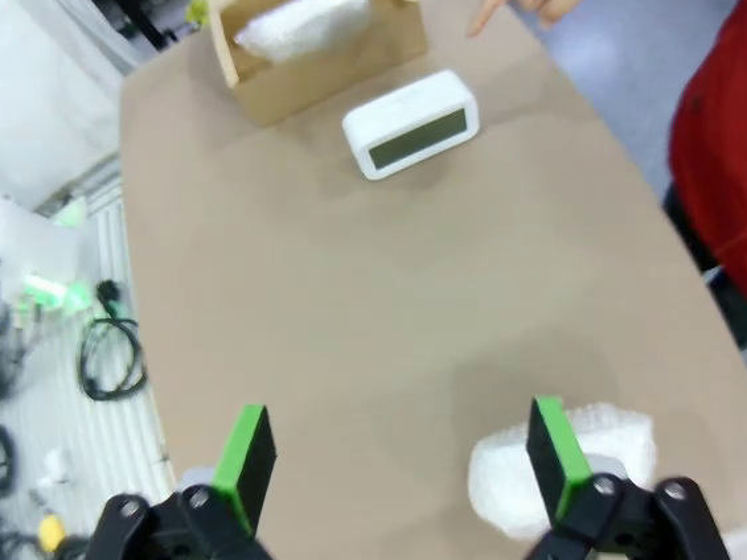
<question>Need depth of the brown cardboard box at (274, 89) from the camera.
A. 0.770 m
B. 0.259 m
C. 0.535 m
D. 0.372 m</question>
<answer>C</answer>
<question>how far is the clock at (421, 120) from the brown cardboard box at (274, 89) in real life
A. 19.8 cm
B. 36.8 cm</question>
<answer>A</answer>
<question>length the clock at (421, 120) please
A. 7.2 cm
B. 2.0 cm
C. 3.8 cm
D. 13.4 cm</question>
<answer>D</answer>
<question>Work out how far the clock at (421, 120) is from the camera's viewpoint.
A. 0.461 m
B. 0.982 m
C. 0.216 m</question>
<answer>A</answer>
